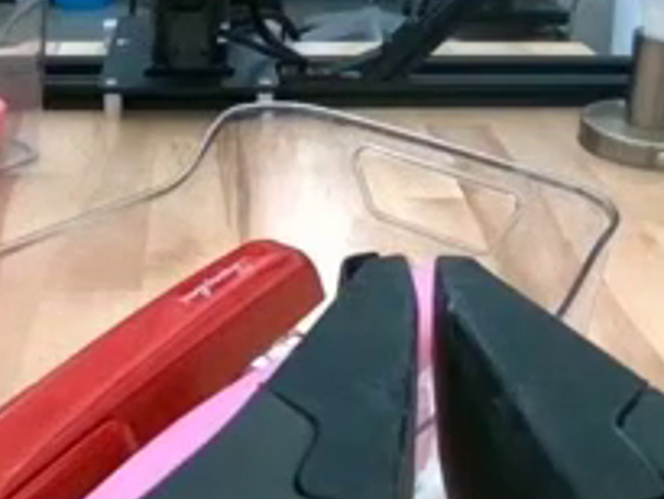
Compared with pixel column 610, row 225, is pixel column 659, row 72 farther from the camera?
[1] No [2] Yes
Answer: 2
Need the closer of pixel column 56, row 484 and pixel column 493, row 205 to the camera.
[1] pixel column 493, row 205 [2] pixel column 56, row 484
Answer: 2
Find the distance between pixel column 11, row 241 and the camera.
[1] 86.2 centimeters [2] 55.2 centimeters
Answer: 2
does pixel column 493, row 490 sit closer to the lens than pixel column 270, row 319 does
[1] No [2] Yes
Answer: 2
What's the straight distance from pixel column 610, row 225 over to pixel column 270, row 319?
[1] 18.0 centimeters [2] 27.2 centimeters
Answer: 2
Give an estimate of the distance between pixel column 659, row 72 and pixel column 56, row 484.
[1] 50.6 centimeters [2] 33.7 centimeters
Answer: 1
